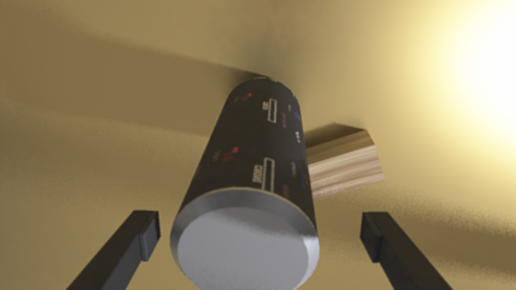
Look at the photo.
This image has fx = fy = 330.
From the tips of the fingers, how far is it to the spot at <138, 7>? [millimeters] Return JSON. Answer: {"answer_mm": 158}
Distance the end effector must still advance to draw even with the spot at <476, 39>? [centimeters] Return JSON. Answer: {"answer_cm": 10.1}
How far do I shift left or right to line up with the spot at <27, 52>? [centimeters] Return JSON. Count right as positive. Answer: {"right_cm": -15.7}
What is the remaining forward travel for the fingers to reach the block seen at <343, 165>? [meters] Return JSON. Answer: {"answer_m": 0.096}
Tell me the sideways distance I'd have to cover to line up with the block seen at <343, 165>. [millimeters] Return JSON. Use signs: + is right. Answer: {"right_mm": 56}
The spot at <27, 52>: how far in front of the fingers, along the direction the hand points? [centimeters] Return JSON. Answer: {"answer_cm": 11.8}
